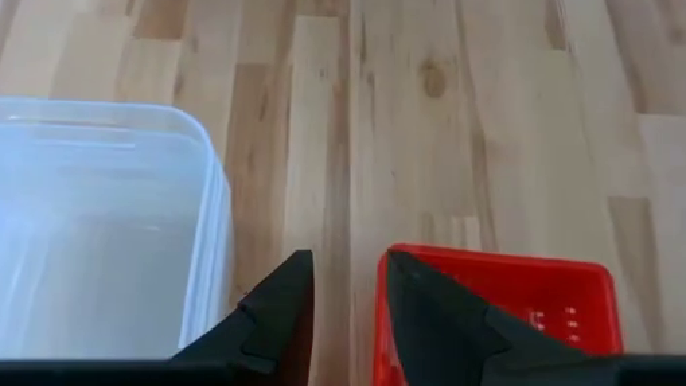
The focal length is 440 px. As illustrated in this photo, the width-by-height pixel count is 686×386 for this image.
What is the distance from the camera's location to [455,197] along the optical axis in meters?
0.306

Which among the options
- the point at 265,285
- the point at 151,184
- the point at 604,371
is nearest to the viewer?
the point at 604,371

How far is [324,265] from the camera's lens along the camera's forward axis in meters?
0.280

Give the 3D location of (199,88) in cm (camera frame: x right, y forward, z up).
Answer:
(-10.7, 31.9, 7.8)

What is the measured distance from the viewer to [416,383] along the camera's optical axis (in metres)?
0.086

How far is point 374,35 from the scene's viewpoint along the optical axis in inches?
13.84

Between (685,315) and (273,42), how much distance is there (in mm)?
341

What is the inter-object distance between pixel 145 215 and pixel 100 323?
0.233ft

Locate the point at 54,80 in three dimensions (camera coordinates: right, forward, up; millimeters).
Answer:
(-215, 310, 84)

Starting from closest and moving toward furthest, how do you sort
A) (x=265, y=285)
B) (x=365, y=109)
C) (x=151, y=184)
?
1. (x=265, y=285)
2. (x=151, y=184)
3. (x=365, y=109)

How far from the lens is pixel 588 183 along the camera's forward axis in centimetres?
32.1

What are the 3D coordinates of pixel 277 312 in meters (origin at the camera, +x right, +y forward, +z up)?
(-0.011, 0.071, -0.020)

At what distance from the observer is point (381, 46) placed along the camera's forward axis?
0.348 meters

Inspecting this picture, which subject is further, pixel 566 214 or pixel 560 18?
pixel 560 18

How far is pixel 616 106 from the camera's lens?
34.7cm

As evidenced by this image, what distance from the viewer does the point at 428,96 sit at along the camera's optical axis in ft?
1.099

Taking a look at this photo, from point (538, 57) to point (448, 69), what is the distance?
76mm

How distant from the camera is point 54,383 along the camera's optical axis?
1.31 inches

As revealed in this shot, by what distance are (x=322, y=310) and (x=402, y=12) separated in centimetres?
24.8

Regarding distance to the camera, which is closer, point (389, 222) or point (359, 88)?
point (389, 222)

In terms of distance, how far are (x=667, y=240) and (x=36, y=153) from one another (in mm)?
404

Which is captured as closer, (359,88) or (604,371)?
(604,371)

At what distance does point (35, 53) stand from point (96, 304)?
8.00 inches
